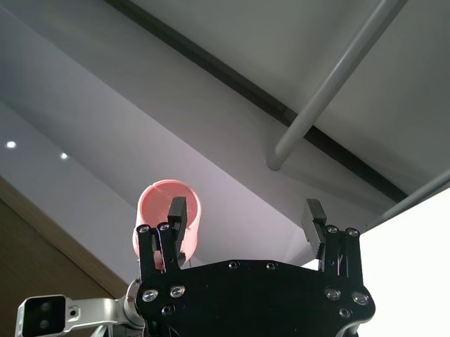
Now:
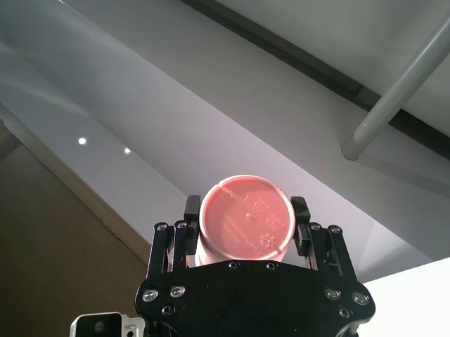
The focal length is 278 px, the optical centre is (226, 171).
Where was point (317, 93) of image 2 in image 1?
[248, 109]
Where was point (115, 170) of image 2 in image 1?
[50, 176]
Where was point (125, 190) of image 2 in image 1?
[61, 196]
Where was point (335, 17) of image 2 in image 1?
[262, 46]
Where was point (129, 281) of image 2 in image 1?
[63, 289]
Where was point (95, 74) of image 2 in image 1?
[30, 76]
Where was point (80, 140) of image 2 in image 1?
[9, 143]
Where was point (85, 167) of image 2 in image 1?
[15, 172]
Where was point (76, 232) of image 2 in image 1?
[2, 241]
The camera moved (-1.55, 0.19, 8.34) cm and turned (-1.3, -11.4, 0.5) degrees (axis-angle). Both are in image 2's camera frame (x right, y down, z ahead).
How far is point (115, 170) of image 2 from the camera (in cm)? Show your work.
In image 1: (50, 176)
Lens distortion: small
Without the rotation = (50, 176) rotated by (1.3, 11.4, -0.5) degrees = (120, 171)
Parallax in x = 120 - 115 = 5 px, too small to triangulate
Depth by eye ≈ 119.5 cm
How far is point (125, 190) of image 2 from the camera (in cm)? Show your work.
In image 1: (61, 196)
Lens distortion: small
Without the rotation = (61, 196) rotated by (1.3, 11.4, -0.5) degrees = (129, 189)
Parallax in x = 129 - 125 = 4 px, too small to triangulate
Depth by eye ≈ 115.4 cm
